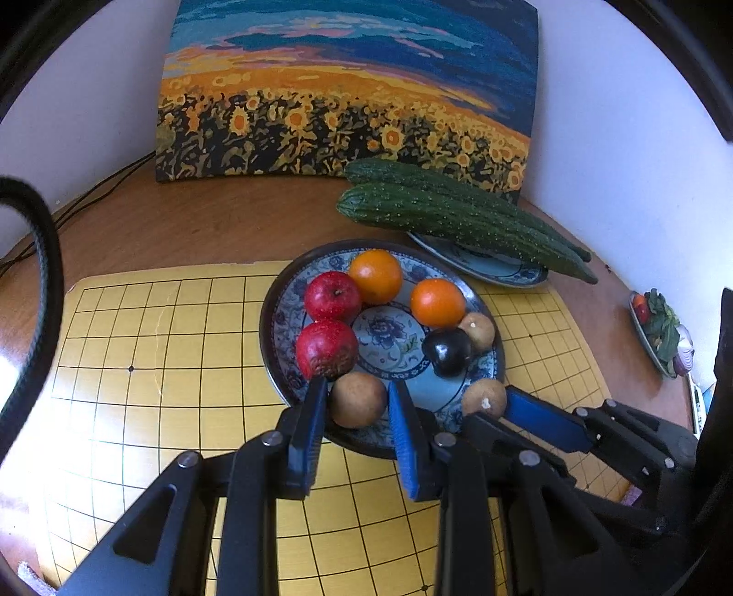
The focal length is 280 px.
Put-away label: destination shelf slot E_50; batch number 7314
Measure the brown round fruit at (358, 400) to the yellow grid mat at (161, 358), straight line. Report lengths in mm. Use a full sentence.
Answer:
A straight line from the brown round fruit at (358, 400) to the yellow grid mat at (161, 358) would be 115 mm long.
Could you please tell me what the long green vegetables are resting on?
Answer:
The long green vegetables are resting on a plate.
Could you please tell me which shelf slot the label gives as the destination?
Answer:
Shelf slot E_50
Compute the depth of the sunflower painting at (339, 101) in camera coordinates. Report lengths in mm. Use a full sentence.
Answer:
The camera is separated from the sunflower painting at (339, 101) by 244 mm.
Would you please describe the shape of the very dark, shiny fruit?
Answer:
The very dark, shiny fruit is round.
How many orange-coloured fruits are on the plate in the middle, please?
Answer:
There are two orange-coloured fruits on the plate in the middle.
